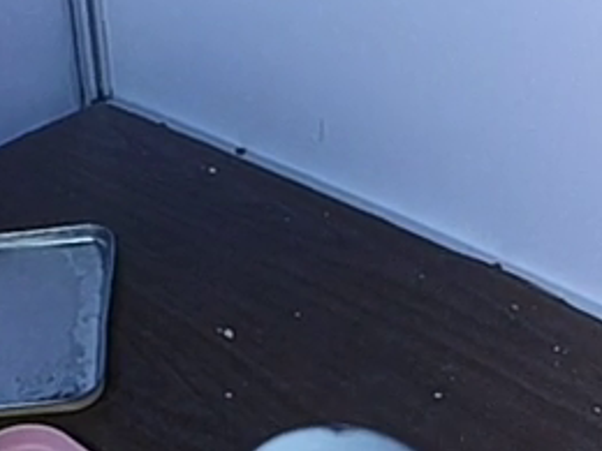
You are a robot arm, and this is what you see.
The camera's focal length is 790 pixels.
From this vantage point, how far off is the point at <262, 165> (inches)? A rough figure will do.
approx. 28 inches
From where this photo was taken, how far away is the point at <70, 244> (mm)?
approx. 572 millimeters
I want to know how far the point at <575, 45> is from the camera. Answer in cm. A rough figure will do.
approx. 48 centimeters
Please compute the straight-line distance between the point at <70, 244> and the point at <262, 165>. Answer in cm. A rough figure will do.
approx. 21 centimeters
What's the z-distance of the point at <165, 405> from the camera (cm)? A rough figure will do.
approx. 44 centimeters
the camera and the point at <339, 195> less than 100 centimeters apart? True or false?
true
